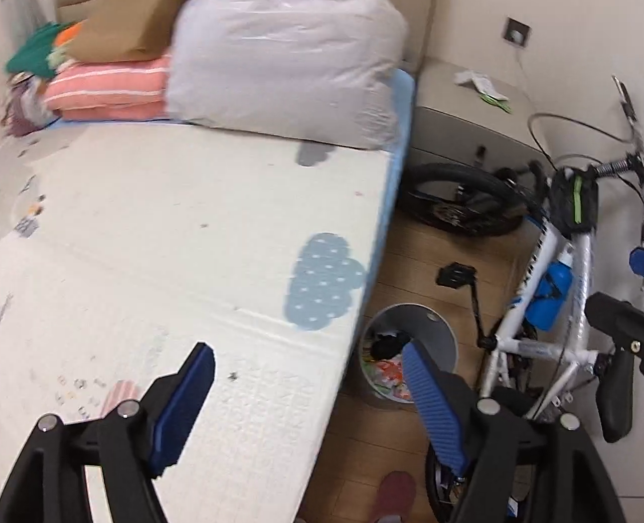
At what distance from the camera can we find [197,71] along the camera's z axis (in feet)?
1.62

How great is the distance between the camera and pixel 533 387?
2.082ft

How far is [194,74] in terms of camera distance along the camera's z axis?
50.2 centimetres

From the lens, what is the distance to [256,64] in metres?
0.46

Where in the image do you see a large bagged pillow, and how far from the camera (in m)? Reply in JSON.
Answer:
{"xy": [286, 52], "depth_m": 0.445}

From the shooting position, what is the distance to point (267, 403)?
0.37 meters

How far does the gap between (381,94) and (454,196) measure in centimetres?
51.4

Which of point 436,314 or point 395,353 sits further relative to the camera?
point 395,353

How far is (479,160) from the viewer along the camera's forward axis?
0.79 m

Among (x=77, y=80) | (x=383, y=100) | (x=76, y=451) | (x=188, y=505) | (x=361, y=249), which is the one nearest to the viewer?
(x=76, y=451)

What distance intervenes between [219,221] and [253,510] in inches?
17.92

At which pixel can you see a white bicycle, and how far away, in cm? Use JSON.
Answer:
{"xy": [562, 263], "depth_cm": 51.0}

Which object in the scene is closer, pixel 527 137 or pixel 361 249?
pixel 361 249

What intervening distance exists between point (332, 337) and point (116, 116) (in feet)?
2.75

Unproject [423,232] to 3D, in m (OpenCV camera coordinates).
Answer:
(0.375, -0.106, 1.089)

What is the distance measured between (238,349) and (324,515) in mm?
663

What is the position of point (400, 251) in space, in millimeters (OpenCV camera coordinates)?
(276, -34, 1051)

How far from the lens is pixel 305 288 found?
44.9 centimetres

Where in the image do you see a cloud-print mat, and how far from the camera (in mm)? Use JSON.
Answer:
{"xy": [156, 243], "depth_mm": 486}

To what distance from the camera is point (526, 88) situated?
32.17 inches
